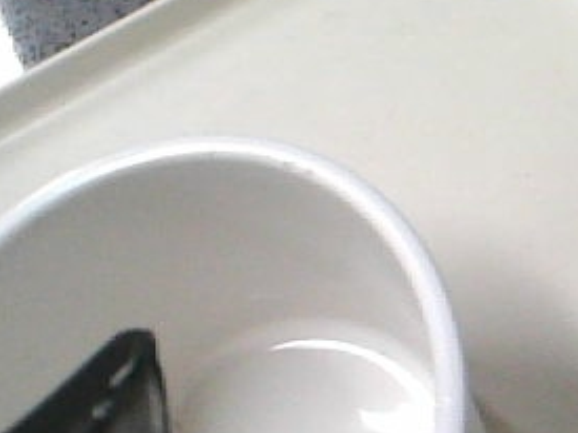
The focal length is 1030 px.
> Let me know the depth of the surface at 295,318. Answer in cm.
24.7cm
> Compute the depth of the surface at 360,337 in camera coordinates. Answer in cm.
25.1cm
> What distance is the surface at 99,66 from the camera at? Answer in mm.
310mm
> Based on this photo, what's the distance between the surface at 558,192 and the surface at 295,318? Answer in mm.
73mm
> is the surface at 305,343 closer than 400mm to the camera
Yes
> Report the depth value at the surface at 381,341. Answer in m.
0.247m
